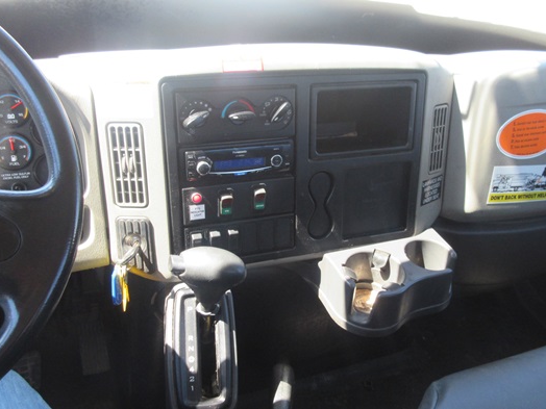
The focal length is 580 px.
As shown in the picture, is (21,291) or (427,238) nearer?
(21,291)

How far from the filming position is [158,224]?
128cm

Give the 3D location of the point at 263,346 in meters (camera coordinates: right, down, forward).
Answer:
(-0.03, 0.43, 1.75)

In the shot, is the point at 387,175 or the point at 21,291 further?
the point at 387,175

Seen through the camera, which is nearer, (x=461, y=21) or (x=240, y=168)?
(x=240, y=168)

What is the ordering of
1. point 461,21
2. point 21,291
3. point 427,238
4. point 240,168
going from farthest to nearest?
point 461,21 → point 427,238 → point 240,168 → point 21,291

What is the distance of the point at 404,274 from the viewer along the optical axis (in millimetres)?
1447

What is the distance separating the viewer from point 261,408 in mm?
1842

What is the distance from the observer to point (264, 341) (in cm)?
174

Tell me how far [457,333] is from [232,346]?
3.71 feet

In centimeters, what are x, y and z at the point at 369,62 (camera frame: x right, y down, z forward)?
(22, -32, 130)

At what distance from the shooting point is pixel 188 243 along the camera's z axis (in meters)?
1.31

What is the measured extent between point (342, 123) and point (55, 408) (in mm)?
1330

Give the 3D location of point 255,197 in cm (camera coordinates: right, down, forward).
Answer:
(-4, -2, 133)

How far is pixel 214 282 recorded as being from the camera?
3.87 feet

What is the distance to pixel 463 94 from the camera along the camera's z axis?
145 cm

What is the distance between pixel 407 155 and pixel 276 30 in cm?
65

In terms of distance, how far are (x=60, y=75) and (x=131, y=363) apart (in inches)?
32.6

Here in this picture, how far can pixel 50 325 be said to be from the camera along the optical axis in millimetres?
1948

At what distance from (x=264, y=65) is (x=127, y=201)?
1.36 ft

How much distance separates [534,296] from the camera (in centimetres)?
219

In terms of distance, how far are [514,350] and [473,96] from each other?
3.73ft

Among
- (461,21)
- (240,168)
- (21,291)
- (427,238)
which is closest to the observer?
(21,291)
